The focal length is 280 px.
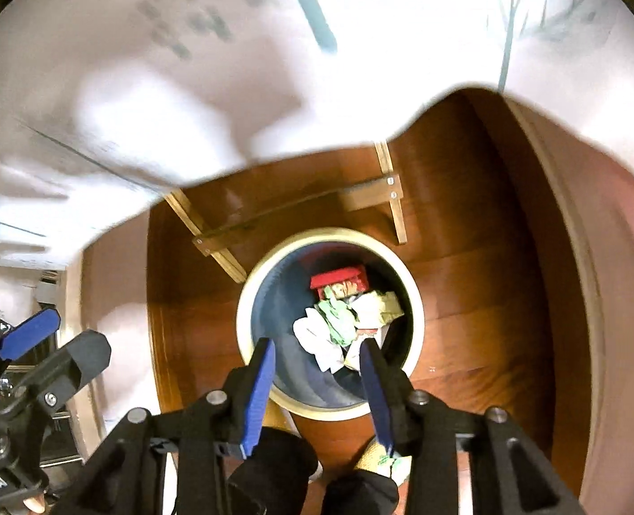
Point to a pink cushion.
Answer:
[628,324]

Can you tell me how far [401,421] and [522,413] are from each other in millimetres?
566

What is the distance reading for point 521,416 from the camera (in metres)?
0.37

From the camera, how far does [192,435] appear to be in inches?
2.28

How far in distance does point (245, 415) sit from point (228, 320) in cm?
59.5

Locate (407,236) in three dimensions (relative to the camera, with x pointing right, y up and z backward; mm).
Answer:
(180, 43, -523)

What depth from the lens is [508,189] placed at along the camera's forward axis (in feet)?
1.52

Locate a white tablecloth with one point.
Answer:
(181,78)

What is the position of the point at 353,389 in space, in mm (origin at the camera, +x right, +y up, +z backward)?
(59, -214, -405)

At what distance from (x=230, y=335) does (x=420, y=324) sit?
483mm

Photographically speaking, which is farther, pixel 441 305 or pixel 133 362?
pixel 133 362

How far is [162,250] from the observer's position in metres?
0.70

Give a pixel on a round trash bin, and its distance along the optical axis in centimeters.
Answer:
[244, 319], 34.8 centimeters

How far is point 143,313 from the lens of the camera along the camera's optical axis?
0.61 meters

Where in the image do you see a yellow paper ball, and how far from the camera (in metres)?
[378, 308], 0.398 metres

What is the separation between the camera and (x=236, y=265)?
1.961 feet

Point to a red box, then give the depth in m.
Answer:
(337, 278), 0.432 m

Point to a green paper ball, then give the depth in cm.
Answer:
(337,319), 41.9 cm

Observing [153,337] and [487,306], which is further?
[153,337]

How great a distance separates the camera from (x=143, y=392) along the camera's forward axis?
540 millimetres

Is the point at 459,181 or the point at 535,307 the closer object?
the point at 535,307

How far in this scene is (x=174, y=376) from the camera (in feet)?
2.12

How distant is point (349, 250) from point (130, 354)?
1.941 feet
